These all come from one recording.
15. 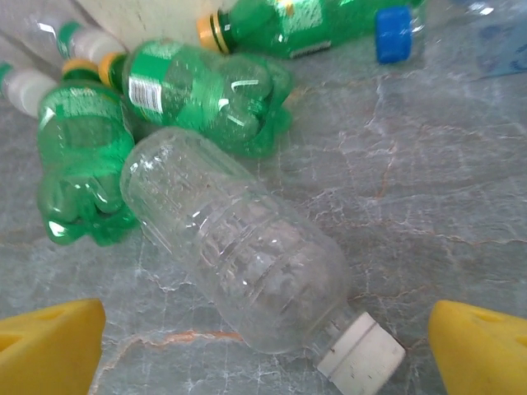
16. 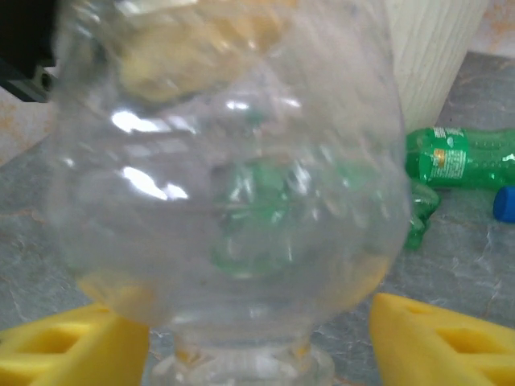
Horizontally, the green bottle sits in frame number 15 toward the left.
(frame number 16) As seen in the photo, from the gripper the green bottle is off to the right.
